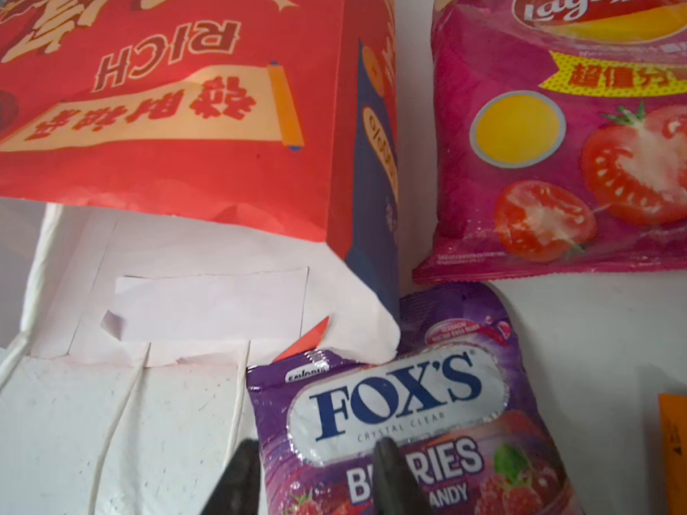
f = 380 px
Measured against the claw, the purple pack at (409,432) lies right.
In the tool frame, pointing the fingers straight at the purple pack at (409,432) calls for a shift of 39 millimetres right and 49 millimetres down.
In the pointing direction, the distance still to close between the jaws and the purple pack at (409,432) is 43 millimetres.
